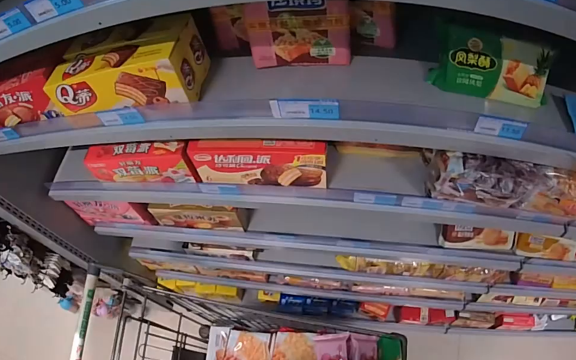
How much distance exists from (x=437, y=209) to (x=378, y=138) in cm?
24.4

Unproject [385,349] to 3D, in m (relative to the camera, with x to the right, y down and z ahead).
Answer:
(0.255, 0.401, 0.818)

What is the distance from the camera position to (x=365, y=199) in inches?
26.53

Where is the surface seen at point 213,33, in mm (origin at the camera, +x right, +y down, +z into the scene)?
(-115, -253, 587)

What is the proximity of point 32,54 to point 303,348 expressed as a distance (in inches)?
35.25

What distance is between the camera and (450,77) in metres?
0.492

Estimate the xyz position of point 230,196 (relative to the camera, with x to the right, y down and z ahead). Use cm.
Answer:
(-11.4, 3.3, 73.1)

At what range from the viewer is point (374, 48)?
22.43 inches

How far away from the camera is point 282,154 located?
630 millimetres

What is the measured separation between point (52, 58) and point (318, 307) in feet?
4.014

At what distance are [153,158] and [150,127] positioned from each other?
137mm

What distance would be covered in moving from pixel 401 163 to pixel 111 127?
1.808 ft

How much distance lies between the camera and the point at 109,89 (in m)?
0.491

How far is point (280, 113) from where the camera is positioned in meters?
0.503

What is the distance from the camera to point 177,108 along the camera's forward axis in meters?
0.526

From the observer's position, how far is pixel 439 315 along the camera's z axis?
1.340 m

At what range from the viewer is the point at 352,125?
0.502 metres

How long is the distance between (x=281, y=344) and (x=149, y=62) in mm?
753
